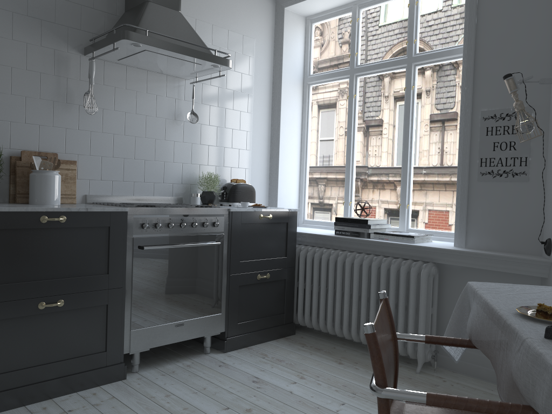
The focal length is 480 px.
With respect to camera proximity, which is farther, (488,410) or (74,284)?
(74,284)

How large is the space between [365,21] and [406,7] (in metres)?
0.40

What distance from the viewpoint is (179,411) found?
2486 mm

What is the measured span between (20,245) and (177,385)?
1.18 metres

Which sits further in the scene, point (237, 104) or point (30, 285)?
point (237, 104)

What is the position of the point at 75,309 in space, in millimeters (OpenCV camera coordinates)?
(-1119, 569, 2664)

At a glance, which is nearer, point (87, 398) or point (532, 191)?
point (87, 398)

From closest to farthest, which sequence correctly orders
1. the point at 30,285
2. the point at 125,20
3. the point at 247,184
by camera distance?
the point at 30,285, the point at 125,20, the point at 247,184

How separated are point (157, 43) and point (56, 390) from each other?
6.90 feet

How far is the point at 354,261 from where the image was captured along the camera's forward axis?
3.54 meters

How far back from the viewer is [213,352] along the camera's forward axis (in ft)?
11.2

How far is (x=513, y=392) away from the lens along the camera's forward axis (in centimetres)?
122

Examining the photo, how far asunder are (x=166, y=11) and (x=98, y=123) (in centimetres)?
91

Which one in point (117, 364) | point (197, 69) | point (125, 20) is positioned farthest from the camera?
point (197, 69)

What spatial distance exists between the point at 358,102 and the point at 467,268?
1785mm

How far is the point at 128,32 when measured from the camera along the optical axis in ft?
9.36

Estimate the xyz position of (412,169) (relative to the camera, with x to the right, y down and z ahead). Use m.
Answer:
(1.10, -0.30, 3.85)

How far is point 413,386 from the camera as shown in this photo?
9.63ft

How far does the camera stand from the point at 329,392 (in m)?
2.79

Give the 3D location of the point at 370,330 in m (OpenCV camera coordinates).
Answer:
(0.24, 0.31, 1.19)

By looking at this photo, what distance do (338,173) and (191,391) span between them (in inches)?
93.8

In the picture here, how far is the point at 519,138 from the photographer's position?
2.74m

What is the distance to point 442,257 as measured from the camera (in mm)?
3158
